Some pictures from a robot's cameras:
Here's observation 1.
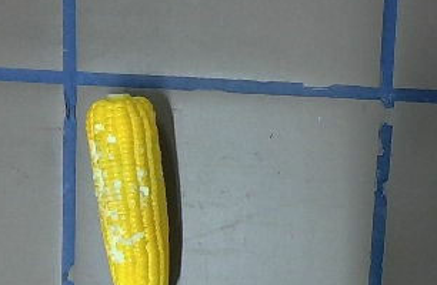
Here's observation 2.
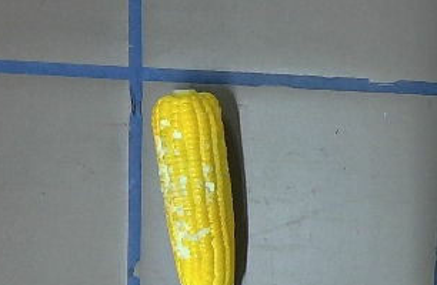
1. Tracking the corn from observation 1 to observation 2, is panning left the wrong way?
yes
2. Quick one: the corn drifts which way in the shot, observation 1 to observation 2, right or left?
right
